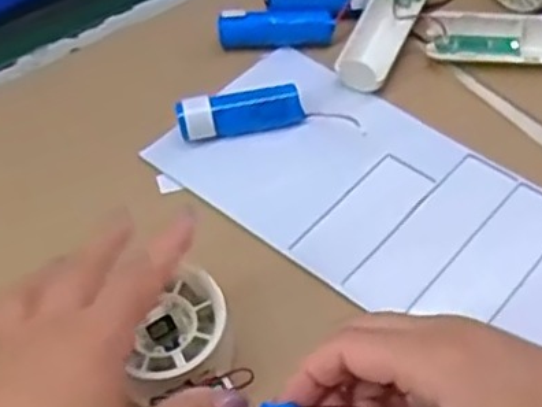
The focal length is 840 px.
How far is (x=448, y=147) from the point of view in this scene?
1.619 ft

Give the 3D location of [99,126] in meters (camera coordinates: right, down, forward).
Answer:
(-0.106, -0.048, 0.548)

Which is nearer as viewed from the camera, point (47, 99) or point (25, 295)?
point (25, 295)

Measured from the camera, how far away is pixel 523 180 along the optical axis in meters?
0.47

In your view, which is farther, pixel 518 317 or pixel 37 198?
pixel 37 198

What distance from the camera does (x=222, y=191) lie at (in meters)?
0.48

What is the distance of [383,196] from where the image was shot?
47.4 centimetres

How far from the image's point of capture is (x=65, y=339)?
0.31 m

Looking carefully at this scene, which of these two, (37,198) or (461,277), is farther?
(37,198)

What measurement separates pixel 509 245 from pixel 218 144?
180mm

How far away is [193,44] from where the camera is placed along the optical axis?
573 mm

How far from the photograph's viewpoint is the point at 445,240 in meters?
0.45

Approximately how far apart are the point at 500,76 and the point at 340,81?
10.3cm

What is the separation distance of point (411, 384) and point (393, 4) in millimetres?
319

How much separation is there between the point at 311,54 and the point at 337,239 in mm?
152

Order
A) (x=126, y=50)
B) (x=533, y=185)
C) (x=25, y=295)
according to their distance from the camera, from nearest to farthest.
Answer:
(x=25, y=295)
(x=533, y=185)
(x=126, y=50)

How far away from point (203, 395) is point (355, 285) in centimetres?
12.5

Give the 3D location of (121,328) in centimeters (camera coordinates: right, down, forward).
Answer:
(-5.5, 4.7, 32.2)

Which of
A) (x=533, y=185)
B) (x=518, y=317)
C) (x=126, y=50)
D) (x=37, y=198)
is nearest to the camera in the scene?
(x=518, y=317)

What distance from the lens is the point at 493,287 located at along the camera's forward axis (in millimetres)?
432

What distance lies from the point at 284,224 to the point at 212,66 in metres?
0.15

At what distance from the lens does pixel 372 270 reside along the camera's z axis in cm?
44.3

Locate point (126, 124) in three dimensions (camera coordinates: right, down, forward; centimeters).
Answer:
(-9.0, -5.0, 55.0)
